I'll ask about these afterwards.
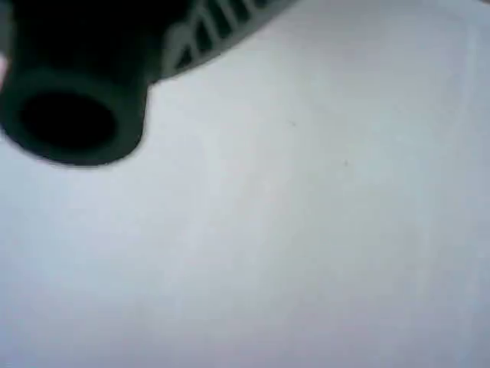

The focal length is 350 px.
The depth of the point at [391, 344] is 25.8 centimetres.
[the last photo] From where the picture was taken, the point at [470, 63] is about 21.6 centimetres away.
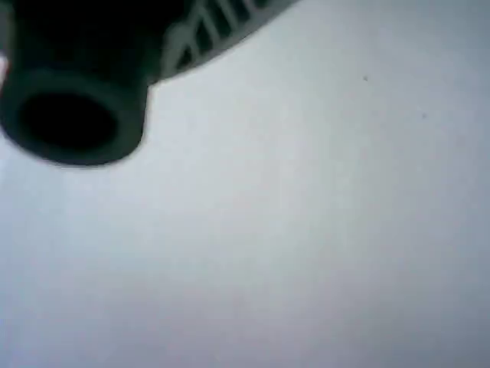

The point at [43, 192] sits 21.8 centimetres from the camera.
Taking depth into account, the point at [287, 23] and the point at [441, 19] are 8.3 centimetres apart.
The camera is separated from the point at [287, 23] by 19.0 centimetres.
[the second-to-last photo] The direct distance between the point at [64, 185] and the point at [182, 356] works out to 15.2 centimetres.
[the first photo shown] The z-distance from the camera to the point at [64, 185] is 23.8 centimetres.
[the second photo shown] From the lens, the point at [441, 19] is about 18.7 centimetres away.
